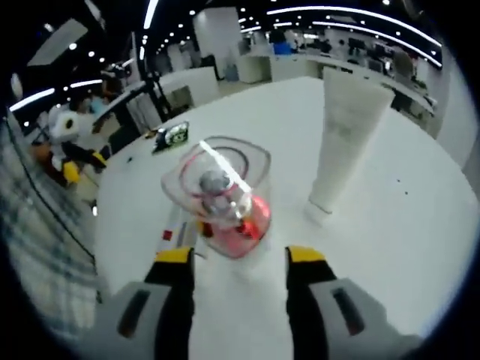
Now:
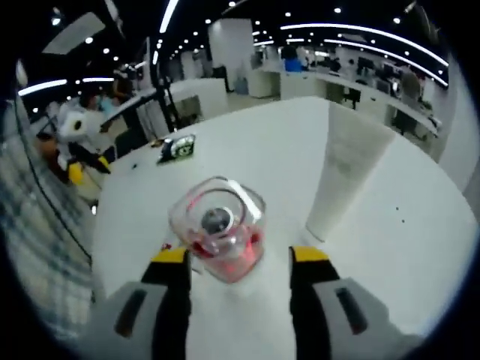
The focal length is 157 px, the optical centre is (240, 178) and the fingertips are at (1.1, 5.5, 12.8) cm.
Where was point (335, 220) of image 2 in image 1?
[339, 189]
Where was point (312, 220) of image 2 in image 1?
[315, 192]
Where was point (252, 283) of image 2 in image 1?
[259, 268]
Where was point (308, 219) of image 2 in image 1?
[311, 193]
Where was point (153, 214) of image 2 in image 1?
[151, 207]
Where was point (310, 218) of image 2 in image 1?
[312, 192]
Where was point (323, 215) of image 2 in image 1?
[326, 186]
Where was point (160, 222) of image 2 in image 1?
[159, 213]
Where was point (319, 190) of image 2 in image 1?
[320, 164]
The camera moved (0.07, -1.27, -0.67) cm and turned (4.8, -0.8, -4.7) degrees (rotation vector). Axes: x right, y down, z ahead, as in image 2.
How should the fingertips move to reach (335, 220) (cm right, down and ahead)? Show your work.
In image 1: (339, 189)
Lens distortion: too large to triangulate
Estimated depth ≈ 14.2 cm
Right of the camera ≈ 10.2 cm
Down from the camera ≈ 4.5 cm
Offset = (right, down, depth) - fingertips = (10.2, 4.5, 14.2) - (1.1, 5.5, 12.8) = (9.1, -1.0, 1.4) cm
Would the fingertips close on that exact spot? no
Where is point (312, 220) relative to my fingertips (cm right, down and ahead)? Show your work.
In image 1: (315, 192)
Lens distortion: small
Without the rotation = (315, 192) rotated by (-4.8, 0.8, 4.7) degrees = (317, 212)
Disparity in y = 212 - 220 = -8 px, too small to triangulate
Estimated depth ≈ 17.5 cm
Right of the camera ≈ 8.9 cm
Down from the camera ≈ 5.2 cm
Offset = (right, down, depth) - fingertips = (8.9, 5.2, 17.5) - (1.1, 5.5, 12.8) = (7.8, -0.3, 4.7) cm
Would the fingertips close on that exact spot? no
